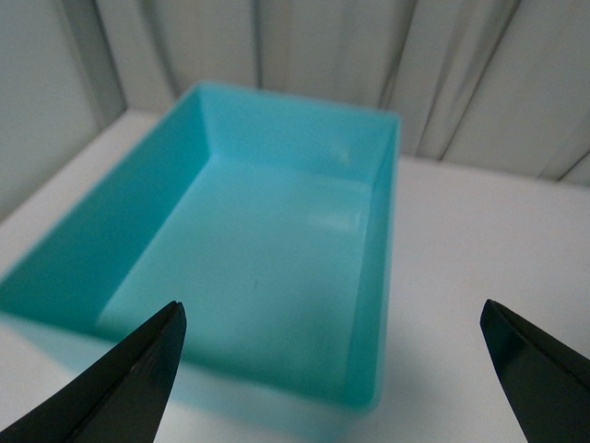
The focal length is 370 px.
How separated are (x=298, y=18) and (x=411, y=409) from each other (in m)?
0.401

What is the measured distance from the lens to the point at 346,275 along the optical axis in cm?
37.1

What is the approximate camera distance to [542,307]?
1.212 ft

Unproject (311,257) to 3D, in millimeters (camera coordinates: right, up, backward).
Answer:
(17, -31, -385)

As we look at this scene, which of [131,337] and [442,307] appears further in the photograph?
[442,307]

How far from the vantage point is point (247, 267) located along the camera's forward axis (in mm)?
371

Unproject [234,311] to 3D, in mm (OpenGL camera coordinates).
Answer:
(-55, -77, -335)

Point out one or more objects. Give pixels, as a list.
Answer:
- bin [373,276]

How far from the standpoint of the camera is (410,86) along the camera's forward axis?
43.1 cm

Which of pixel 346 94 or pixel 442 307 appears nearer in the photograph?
pixel 442 307

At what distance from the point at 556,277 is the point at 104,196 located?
456mm

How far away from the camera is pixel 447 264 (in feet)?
1.305

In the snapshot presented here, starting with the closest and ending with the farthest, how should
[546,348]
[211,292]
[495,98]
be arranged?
[546,348], [211,292], [495,98]

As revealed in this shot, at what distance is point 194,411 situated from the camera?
10.85 inches

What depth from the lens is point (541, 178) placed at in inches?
19.91

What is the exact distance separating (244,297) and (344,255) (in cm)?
11.4

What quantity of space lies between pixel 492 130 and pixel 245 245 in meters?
0.339

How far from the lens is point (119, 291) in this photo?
33.9cm
